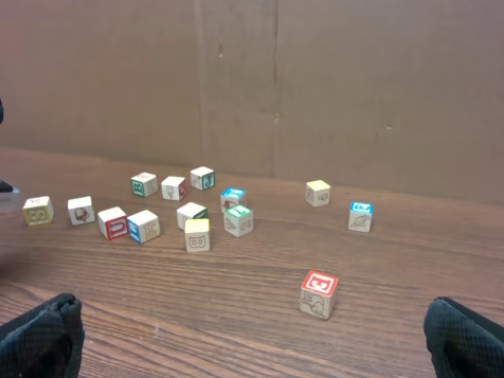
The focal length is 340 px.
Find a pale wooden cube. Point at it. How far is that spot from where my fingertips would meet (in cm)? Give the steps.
Where the fingertips would meet: at (260, 313), depth ≈ 9.5 cm
Pale wooden cube: at (320, 284), depth ≈ 33.5 cm
Forward = object depth − fingertip depth = 33.5 − 9.5 = 24.0 cm
Right of the fingertips ≈ 5.7 cm
Down from the fingertips ≈ 6.0 cm
Distance = √(forward² + right² + down²) = √(24.0² + 5.7² + 6.0²) = 25.4 cm
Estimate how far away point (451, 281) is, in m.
0.385
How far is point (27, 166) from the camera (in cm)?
70.7
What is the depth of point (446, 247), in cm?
44.7
